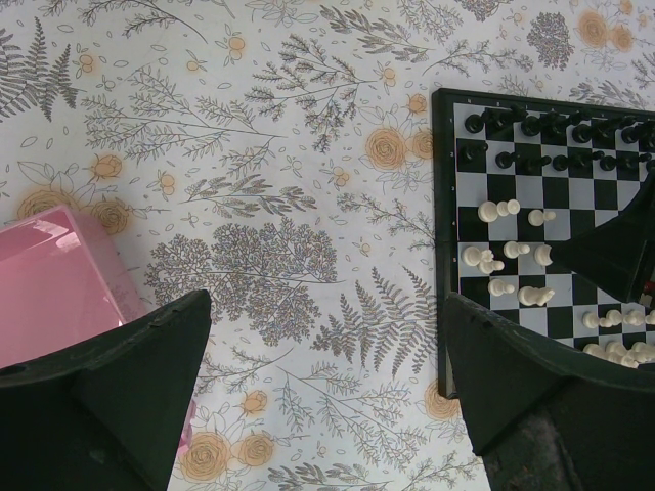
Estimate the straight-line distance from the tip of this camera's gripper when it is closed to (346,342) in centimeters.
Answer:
21.0

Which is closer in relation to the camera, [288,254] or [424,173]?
[288,254]

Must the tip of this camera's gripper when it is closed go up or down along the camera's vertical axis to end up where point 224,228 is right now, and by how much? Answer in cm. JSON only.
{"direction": "up", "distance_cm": 3.6}

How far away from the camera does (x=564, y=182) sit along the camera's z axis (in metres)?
0.394

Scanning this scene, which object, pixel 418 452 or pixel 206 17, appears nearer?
pixel 206 17

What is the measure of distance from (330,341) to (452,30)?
1.054 ft

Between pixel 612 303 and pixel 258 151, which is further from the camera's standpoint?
pixel 612 303

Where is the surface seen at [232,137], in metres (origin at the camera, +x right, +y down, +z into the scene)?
(-0.080, -0.093, 0.331)

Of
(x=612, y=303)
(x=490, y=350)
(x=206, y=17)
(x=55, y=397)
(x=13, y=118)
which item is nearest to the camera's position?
(x=55, y=397)

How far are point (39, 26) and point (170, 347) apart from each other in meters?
0.321

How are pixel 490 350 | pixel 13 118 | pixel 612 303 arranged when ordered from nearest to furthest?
1. pixel 490 350
2. pixel 13 118
3. pixel 612 303

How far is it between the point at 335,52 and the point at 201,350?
0.308 metres

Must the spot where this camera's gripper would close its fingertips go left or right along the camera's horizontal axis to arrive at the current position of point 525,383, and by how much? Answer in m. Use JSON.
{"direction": "right", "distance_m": 0.044}

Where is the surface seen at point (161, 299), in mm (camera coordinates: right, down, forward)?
(-132, 39, 312)

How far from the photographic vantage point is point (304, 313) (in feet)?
1.117

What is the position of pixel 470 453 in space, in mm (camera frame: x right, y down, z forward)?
(134, 195, 376)

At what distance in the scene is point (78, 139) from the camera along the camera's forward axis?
302 millimetres

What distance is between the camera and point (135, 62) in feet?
1.031

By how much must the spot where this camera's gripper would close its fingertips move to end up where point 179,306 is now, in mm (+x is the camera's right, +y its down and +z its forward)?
(-45, -2, -25)

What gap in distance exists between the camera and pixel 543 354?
3.35 inches

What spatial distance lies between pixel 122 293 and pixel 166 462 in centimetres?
18.5

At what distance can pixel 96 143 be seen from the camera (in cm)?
30.5

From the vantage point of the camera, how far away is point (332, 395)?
0.344 m

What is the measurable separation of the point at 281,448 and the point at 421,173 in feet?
0.892

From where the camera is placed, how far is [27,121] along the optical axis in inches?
11.56

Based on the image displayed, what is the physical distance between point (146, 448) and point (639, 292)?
0.333 m

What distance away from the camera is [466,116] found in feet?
1.211
